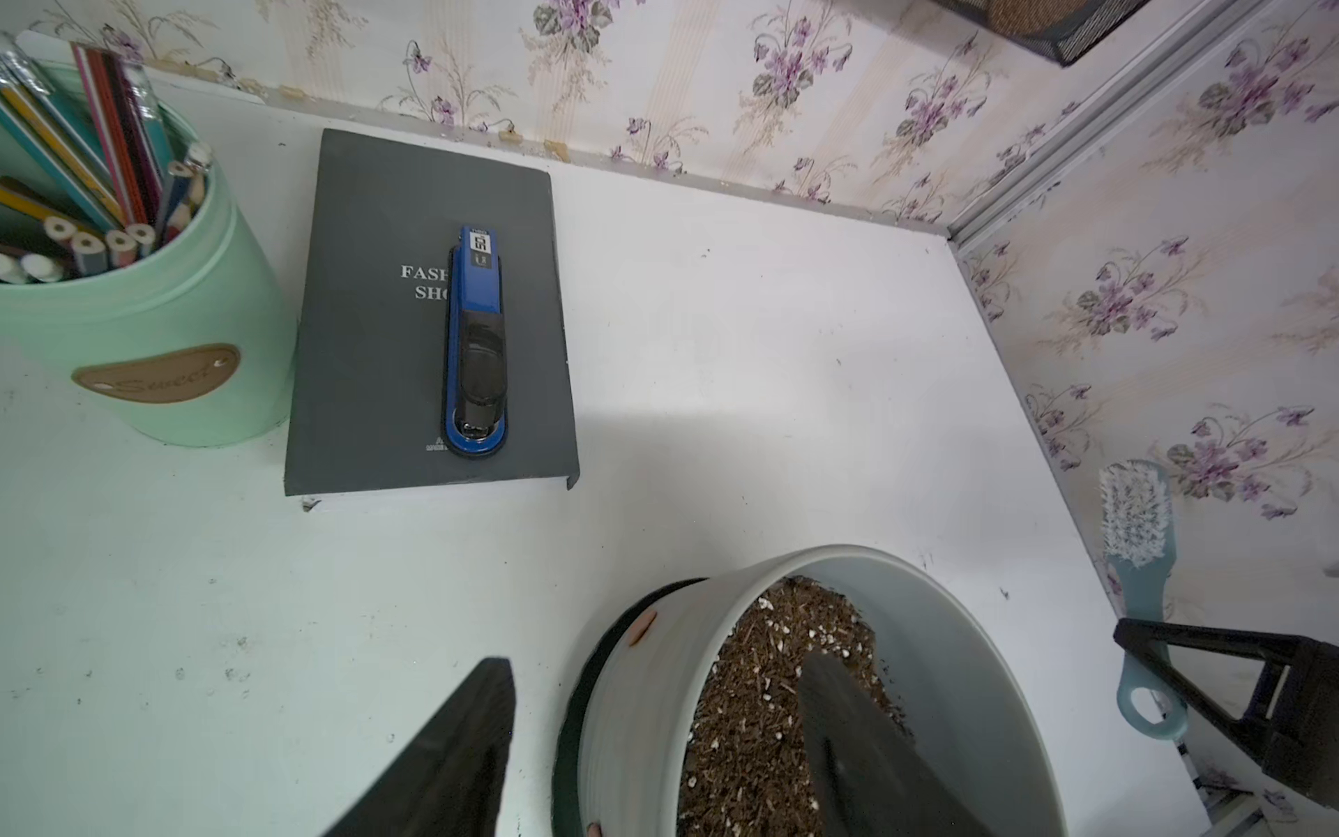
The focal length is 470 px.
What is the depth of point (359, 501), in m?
0.31
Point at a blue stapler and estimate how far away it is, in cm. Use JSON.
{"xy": [476, 335], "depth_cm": 28.0}
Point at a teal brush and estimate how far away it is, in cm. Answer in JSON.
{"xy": [1137, 495], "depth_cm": 31.1}
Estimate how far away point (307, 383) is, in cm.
28.4
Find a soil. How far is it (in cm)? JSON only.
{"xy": [746, 792], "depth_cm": 23.8}
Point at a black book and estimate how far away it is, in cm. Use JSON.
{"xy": [402, 196], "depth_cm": 35.9}
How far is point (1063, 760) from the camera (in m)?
0.43
